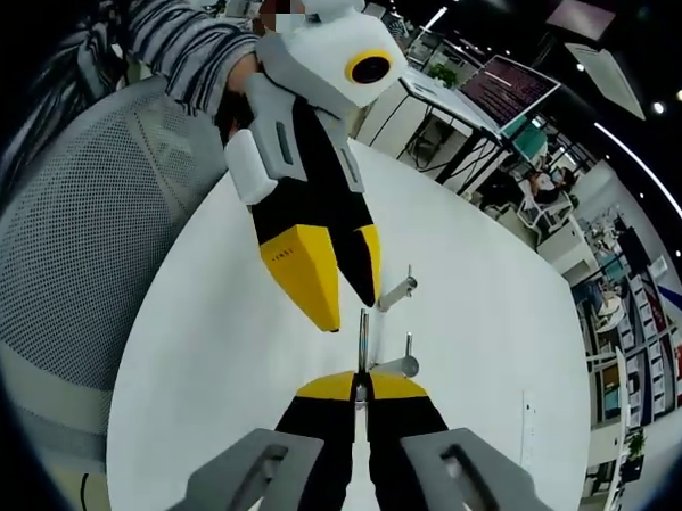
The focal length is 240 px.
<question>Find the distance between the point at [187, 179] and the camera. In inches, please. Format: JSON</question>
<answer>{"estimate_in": 9.9}</answer>
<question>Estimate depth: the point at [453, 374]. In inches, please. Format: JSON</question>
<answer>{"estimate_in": 10.3}</answer>
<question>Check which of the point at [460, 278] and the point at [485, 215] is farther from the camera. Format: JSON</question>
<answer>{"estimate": "point at [485, 215]"}</answer>
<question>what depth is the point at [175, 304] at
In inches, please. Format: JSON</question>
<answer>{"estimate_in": 7.5}</answer>
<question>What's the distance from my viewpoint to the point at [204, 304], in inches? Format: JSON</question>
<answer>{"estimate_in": 8.0}</answer>
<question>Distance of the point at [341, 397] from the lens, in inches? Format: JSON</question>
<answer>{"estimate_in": 3.2}</answer>
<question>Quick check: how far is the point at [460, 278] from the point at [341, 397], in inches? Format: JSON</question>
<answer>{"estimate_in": 13.7}</answer>
